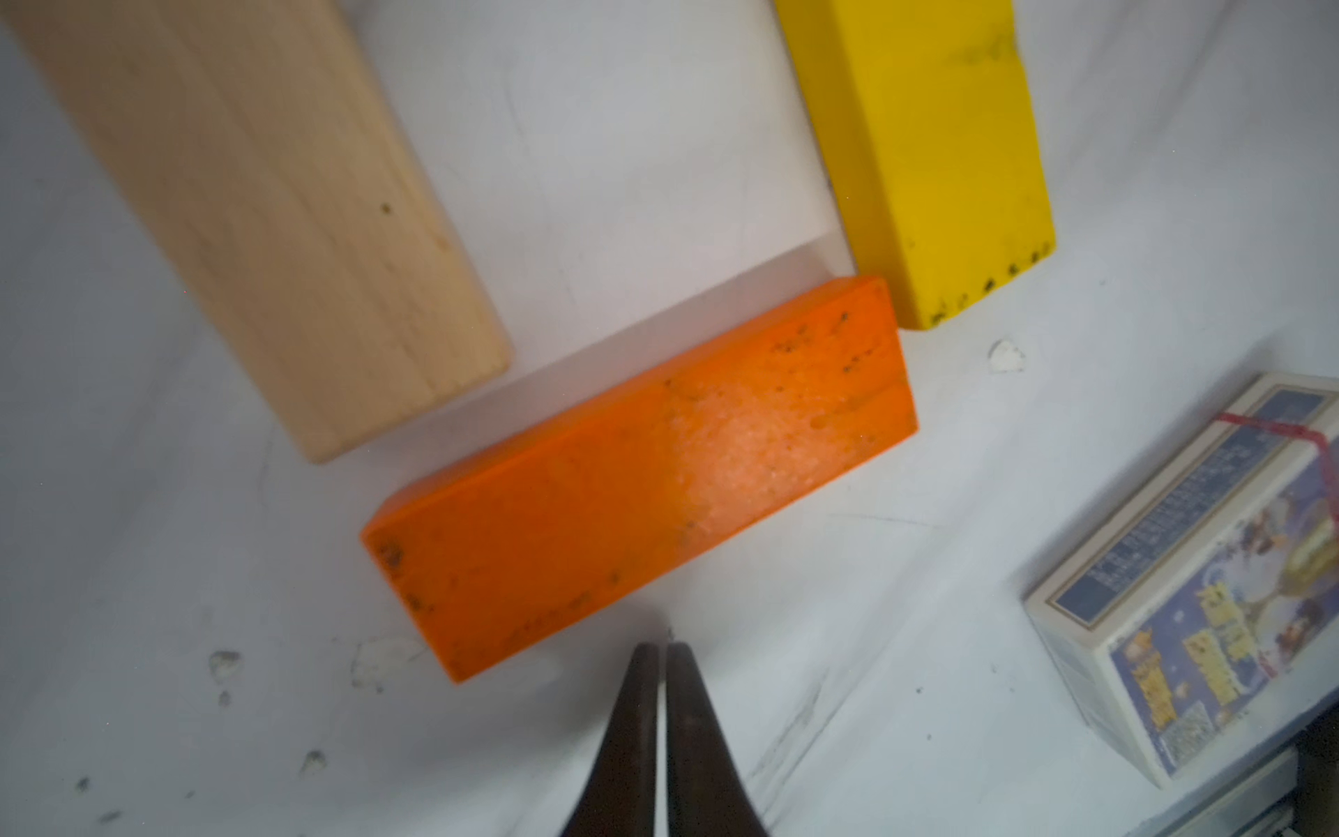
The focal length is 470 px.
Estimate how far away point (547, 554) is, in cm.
7.4
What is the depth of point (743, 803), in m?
0.060
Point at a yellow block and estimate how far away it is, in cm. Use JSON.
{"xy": [913, 82], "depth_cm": 7.1}
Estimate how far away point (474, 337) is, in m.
0.063
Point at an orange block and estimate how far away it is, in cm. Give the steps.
Position in the image: (532, 533)
Edges: (403, 600), (898, 340)
Apparent size = sqrt((898 - 403)^2 + (600 - 340)^2) = 559 px
True size: about 8.7 cm
Distance from the camera = focal length * true size / apparent size = 470 * 8.7 / 559 = 7.3 cm
